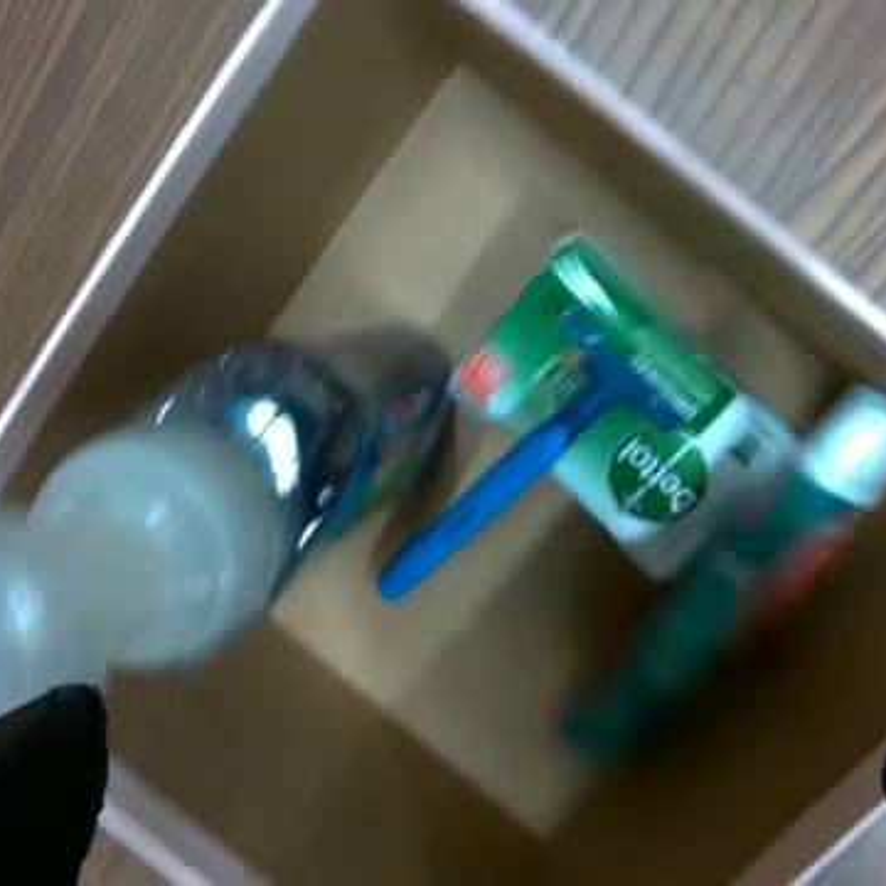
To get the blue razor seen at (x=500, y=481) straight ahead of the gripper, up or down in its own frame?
Down.

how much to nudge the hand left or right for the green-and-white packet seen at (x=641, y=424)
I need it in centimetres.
Right: 3.8 cm.

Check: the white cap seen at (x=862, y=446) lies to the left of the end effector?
No.

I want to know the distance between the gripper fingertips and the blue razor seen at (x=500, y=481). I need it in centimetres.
Approx. 13.0 cm.

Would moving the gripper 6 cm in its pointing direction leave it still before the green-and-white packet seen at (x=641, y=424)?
Yes.

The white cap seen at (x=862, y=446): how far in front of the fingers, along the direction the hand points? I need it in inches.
Approx. 4.4 in.

